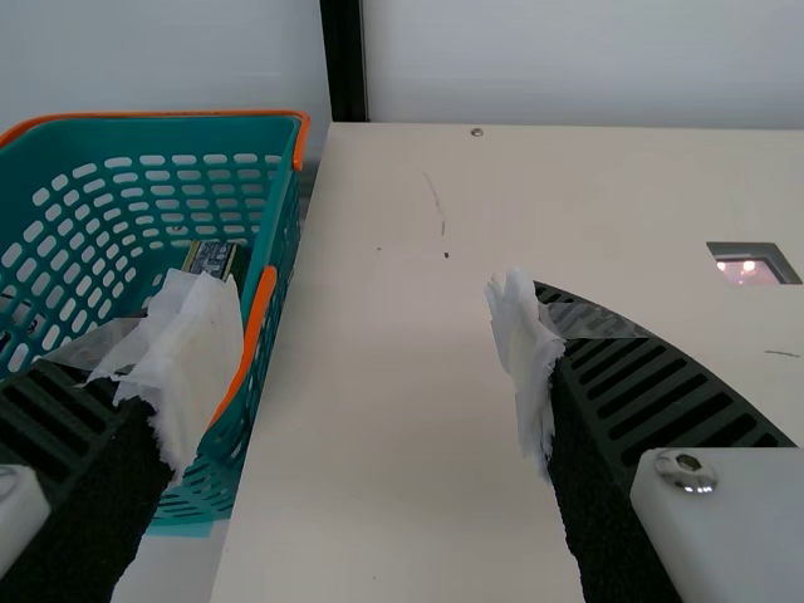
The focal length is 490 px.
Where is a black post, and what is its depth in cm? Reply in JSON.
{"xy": [342, 64], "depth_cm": 54.0}
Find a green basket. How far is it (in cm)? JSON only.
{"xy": [279, 189], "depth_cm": 38.5}
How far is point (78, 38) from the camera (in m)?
0.571
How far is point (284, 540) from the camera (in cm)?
28.1
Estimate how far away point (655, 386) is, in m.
0.085
